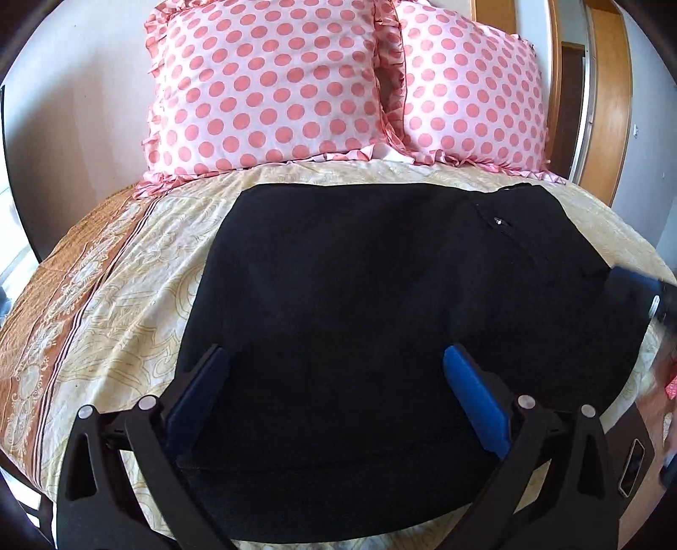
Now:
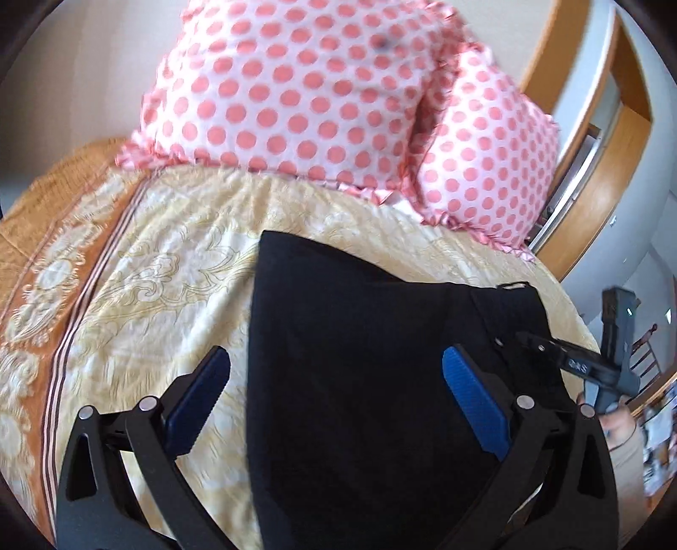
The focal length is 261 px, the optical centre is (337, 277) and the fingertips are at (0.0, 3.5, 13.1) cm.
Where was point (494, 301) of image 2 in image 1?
[497, 200]
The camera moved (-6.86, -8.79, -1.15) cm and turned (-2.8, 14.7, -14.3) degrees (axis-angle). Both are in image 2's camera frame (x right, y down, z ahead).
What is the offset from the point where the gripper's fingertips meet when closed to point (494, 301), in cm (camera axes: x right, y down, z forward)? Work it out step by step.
Same point in image 1: (497, 200)
Lens distortion: too large to triangulate
Depth by eye: about 26.8 cm
Right of the camera: about 18.6 cm
Down from the camera: about 2.8 cm
From the fingertips = (right, down, depth) - fingertips = (18.6, 2.8, 26.8) - (0.0, 3.5, 13.1) = (18.6, -0.7, 13.7) cm
Would the fingertips close on that exact spot? no
